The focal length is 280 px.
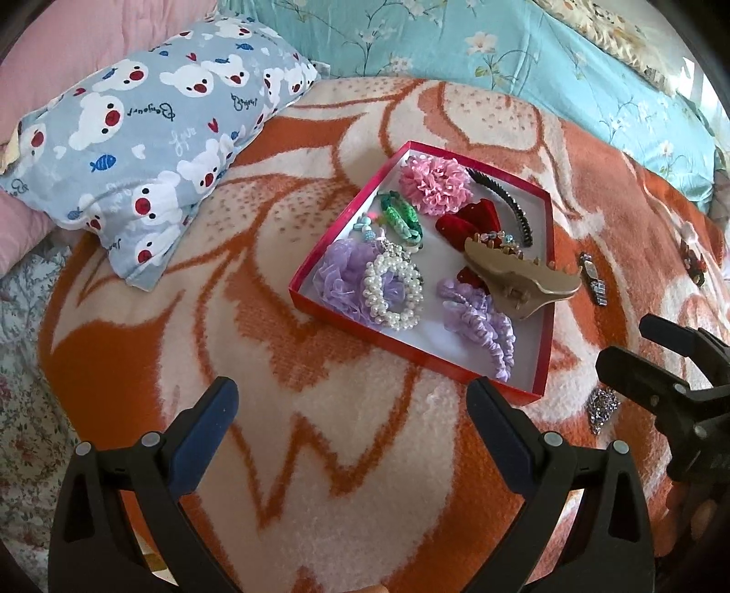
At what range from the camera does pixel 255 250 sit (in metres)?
0.274

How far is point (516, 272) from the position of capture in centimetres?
18.8

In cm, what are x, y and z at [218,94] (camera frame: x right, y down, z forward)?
(-17.1, -26.6, 26.2)

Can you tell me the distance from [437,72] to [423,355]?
1.783ft

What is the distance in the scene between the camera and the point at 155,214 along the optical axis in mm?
246

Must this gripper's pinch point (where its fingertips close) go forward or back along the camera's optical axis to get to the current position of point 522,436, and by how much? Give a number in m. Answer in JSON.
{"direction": "back", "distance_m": 0.064}

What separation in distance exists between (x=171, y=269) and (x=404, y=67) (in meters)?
0.541

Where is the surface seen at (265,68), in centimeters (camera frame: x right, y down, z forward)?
(-13.8, -37.1, 32.1)

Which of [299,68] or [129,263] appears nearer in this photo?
[129,263]

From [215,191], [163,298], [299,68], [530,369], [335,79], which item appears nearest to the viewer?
[530,369]

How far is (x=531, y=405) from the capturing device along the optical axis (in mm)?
181

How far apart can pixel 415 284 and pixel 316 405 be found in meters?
0.120

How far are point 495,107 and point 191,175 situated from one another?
515mm

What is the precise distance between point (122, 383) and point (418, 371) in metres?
0.271

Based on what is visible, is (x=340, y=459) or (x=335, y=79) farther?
(x=335, y=79)

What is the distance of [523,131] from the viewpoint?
15.03 inches

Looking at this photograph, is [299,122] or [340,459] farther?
[299,122]

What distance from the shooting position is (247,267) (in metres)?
0.261

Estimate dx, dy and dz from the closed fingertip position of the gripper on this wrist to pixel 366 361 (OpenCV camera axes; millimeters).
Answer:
(11, 11, 75)

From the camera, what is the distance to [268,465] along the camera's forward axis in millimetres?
154

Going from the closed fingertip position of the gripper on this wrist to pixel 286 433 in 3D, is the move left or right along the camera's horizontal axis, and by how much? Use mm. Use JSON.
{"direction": "left", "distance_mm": 41}

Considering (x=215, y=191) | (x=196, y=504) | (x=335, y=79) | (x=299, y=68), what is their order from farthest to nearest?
(x=335, y=79)
(x=299, y=68)
(x=215, y=191)
(x=196, y=504)

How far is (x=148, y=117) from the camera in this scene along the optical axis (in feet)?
0.651

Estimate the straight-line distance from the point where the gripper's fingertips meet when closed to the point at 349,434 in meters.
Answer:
0.058

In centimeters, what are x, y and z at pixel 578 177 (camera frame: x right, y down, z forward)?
(41.3, -22.3, 35.1)

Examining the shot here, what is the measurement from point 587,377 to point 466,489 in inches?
6.38

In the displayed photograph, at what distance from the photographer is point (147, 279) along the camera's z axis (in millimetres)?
251
